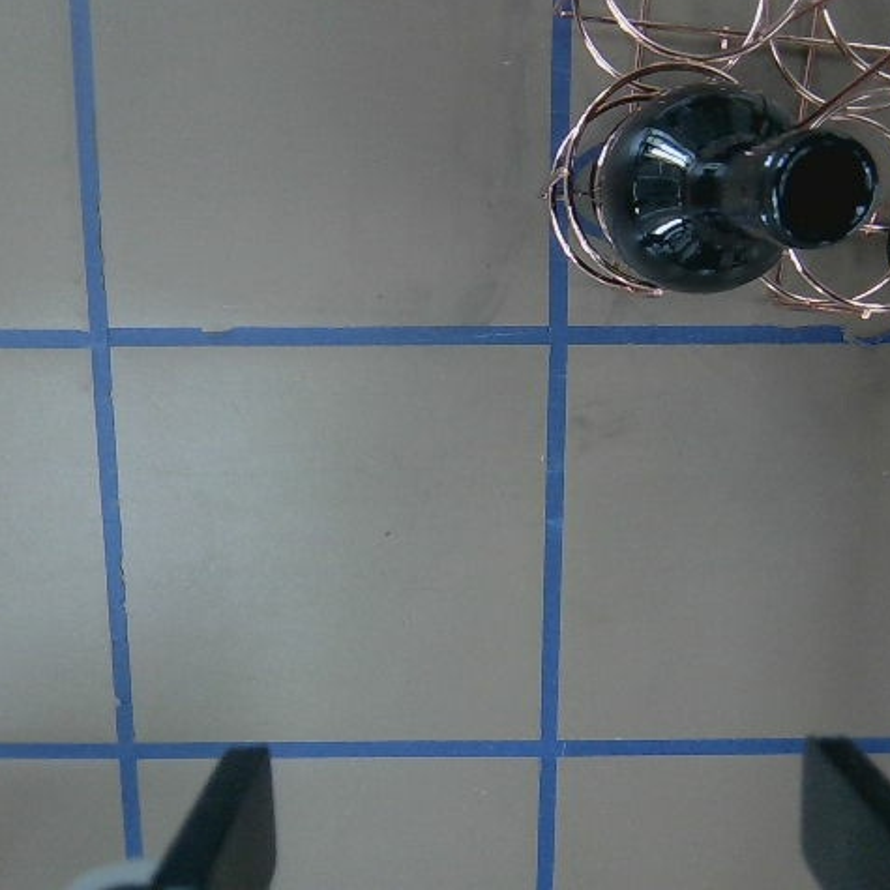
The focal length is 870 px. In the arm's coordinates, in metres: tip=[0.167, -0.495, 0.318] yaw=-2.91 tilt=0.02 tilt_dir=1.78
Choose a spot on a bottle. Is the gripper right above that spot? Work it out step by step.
Bottle: pixel (711, 186)
Spot straight below the gripper: (490, 480)
Gap right in the image ≈ 0.061 m
Gap up in the image ≈ 0.121 m
Image right, in the arm's axes = (cos(yaw), sin(yaw)) = (cos(-2.91), sin(-2.91)) = (-0.973, -0.230)
Image up, in the arm's axes = (-sin(yaw), cos(yaw)) = (0.230, -0.973)
Move = gap right × image right + gap up × image up = 0.061 × (-0.973, -0.230) + 0.121 × (0.230, -0.973) = (-0.032, -0.132) m
Target = tip + move = (0.167, -0.495) + (-0.032, -0.132) = (0.135, -0.627) m
Distance to move = √((-0.032)² + (-0.132)²) = 0.136 m
Lined up (within 0.02 m)? 0.136 ≥ 0.02, so no
